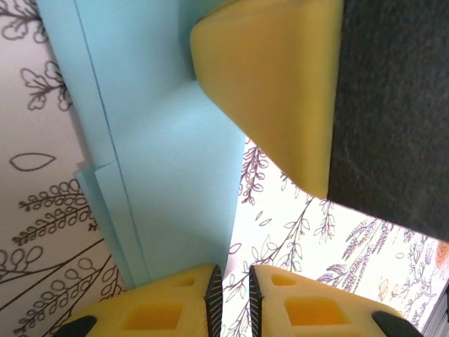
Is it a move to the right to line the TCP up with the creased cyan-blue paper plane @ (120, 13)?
no

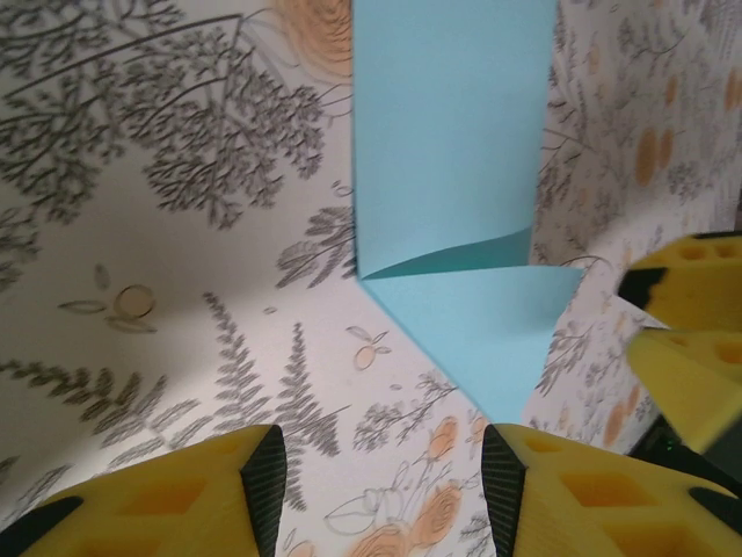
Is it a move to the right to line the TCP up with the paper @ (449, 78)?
yes

